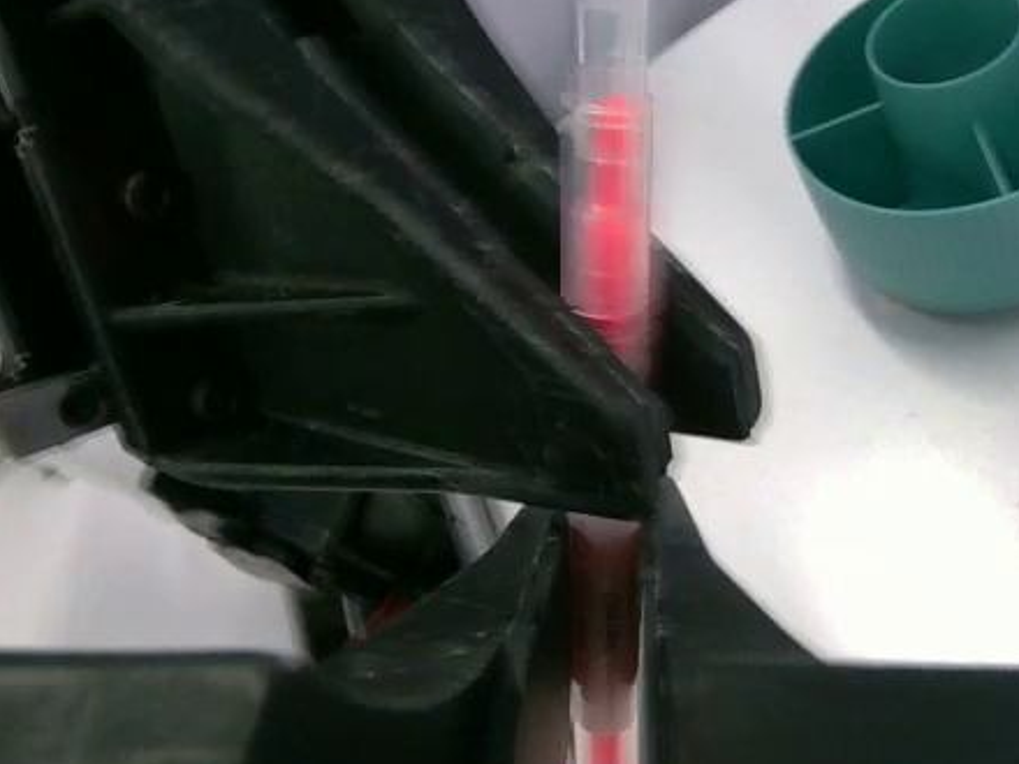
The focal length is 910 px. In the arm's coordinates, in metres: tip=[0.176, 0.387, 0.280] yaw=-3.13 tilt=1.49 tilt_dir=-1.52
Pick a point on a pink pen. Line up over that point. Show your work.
Pink pen: pixel (607, 128)
Spot straight below the gripper: (609, 498)
Error right in the image: about 0.029 m
Error up in the image: about 0.014 m
Image right, in the arm's axes = (cos(yaw), sin(yaw)) = (cos(-3.13), sin(-3.13)) = (-1.000, -0.012)
Image up, in the arm's axes = (-sin(yaw), cos(yaw)) = (0.012, -1.000)
Move = error right * image right + error up * image up = 0.029 * (-1.000, -0.012) + 0.014 * (0.012, -1.000) = (-0.029, -0.014) m
Target = tip + move = (0.176, 0.387) + (-0.029, -0.014) = (0.147, 0.373) m
Length of the move = sqrt((-0.029)^2 + (-0.014)^2) = 0.032 m
Already lined up (within 0.02 m)? 0.032 >= 0.02, so no
